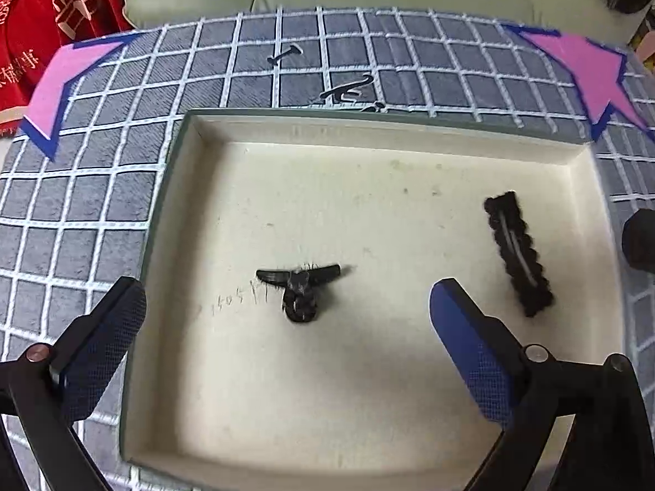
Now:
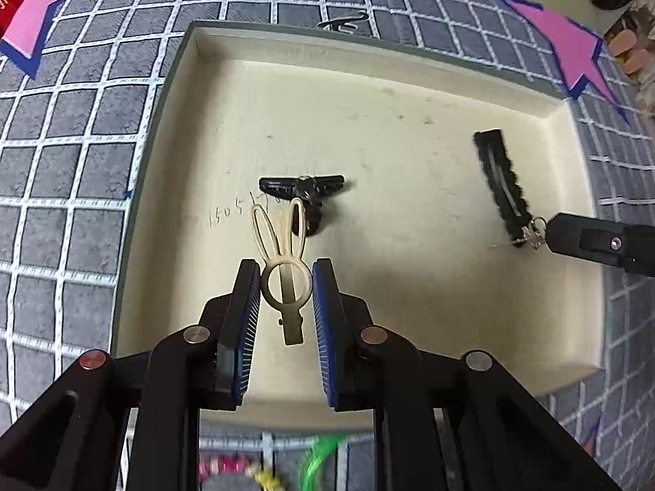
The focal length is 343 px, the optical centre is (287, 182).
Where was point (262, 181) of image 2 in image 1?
[259, 273]
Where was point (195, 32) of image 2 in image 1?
[193, 120]
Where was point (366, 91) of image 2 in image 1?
[369, 166]
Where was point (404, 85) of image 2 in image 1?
[411, 154]
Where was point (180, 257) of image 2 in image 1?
[186, 341]
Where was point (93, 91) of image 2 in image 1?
[106, 177]
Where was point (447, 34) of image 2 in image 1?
[458, 86]
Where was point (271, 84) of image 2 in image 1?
[272, 167]
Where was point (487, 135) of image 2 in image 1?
[499, 201]
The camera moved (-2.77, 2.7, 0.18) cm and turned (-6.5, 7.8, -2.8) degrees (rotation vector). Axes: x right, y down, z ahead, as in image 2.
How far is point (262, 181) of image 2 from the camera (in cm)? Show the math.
In image 1: (259, 273)
Lens distortion: small
Corrected for the turn = (259, 273) rotated by (6.5, -7.8, 2.8) degrees = (209, 231)
Shift in x = 209 - 262 = -53 px
Pixels from centre = 209 - 287 = -78 px
Depth = (focal length · move right - pixels from centre · move ahead) / shift = (343 · (-2.77) - (-78) · 0.18) / (-53) = (-950.11 - (-14.04)) / (-53) = -936.07 / (-53) = 17.7 cm
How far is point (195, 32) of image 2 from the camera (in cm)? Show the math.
In image 1: (193, 120)
Lens distortion: too large to triangulate
Depth ≈ 18.9 cm
